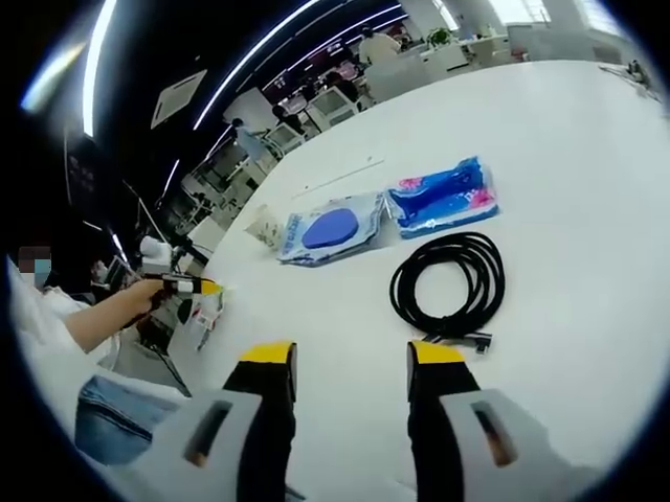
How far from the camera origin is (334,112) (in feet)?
7.905

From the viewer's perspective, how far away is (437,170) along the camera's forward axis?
31.3cm

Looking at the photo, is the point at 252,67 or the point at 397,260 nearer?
the point at 397,260

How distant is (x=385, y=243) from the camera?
281 millimetres

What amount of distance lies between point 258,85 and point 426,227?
5.918 meters

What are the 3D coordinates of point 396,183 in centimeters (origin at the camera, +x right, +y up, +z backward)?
(8.3, 10.1, -35.4)

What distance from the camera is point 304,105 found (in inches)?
116.44

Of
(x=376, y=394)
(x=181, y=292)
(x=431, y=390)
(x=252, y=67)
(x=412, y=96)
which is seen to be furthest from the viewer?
(x=252, y=67)

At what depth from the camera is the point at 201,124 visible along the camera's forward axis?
158.61 inches

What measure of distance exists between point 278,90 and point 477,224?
12.579 feet

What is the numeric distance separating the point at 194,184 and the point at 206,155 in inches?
31.19

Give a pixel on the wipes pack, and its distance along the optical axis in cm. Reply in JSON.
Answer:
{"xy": [334, 228], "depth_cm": 34.8}

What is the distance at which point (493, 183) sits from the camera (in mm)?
231

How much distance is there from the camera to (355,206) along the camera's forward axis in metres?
0.354

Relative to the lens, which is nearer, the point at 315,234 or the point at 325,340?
the point at 325,340

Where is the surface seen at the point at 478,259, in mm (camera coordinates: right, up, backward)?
(126, -15, -183)

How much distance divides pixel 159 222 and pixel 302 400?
2.715 ft

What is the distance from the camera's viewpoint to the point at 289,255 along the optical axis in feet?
1.246

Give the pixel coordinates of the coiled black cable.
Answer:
(450, 282)

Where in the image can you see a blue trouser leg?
(105, 418)
